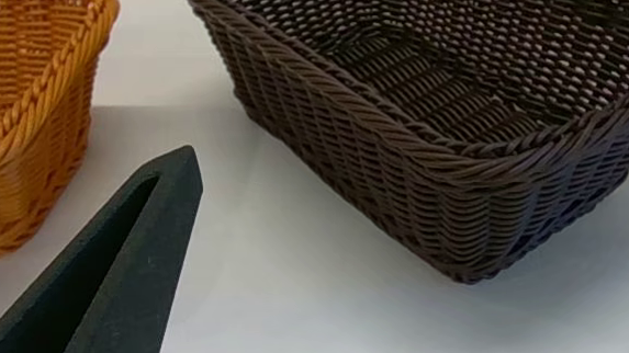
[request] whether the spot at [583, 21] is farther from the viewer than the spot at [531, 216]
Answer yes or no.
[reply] yes
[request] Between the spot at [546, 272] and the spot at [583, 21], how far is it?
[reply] about 15.6 centimetres
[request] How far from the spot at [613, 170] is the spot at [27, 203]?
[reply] about 30.6 centimetres
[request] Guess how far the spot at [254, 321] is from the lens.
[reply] about 34.3 centimetres
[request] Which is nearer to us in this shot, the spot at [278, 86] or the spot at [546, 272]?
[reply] the spot at [546, 272]
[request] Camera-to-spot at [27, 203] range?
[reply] about 39.2 centimetres
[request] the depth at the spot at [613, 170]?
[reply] about 35.1 centimetres
